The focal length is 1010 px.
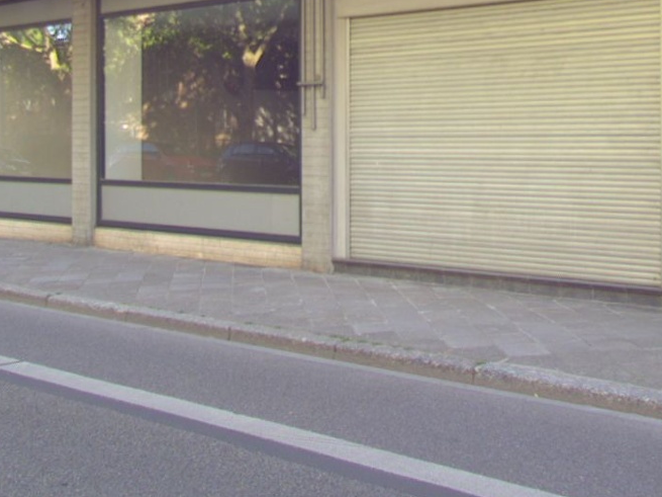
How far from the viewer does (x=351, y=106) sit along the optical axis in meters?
10.3

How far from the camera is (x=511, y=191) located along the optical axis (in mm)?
9227

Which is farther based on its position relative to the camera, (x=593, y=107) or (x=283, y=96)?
(x=283, y=96)

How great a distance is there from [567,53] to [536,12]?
468 mm

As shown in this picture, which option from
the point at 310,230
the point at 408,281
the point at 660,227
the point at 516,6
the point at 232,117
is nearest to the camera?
the point at 660,227

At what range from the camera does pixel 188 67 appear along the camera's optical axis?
63.6 feet

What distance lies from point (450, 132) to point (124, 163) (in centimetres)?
535

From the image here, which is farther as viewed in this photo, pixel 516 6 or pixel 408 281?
pixel 408 281

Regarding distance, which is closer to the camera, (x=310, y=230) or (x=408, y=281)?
(x=408, y=281)

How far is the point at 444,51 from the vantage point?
9518 millimetres

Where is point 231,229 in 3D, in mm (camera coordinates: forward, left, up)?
(11531, 1140, 216)

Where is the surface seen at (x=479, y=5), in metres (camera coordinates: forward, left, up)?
(9.28, -1.39, 2.19)

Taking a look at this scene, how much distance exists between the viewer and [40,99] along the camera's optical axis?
16.8 metres

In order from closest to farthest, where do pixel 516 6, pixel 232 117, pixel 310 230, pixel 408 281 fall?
pixel 516 6 < pixel 408 281 < pixel 310 230 < pixel 232 117

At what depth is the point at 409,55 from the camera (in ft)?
32.2

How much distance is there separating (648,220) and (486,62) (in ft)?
6.54

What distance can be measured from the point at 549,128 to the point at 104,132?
6.27 m

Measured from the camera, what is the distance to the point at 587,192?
878 centimetres

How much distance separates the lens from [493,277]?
30.8 feet

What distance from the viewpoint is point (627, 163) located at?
854 centimetres

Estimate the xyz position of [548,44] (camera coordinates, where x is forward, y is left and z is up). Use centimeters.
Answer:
(887, -192, 175)

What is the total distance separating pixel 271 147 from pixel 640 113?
1360 cm

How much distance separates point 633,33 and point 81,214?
7.56 metres
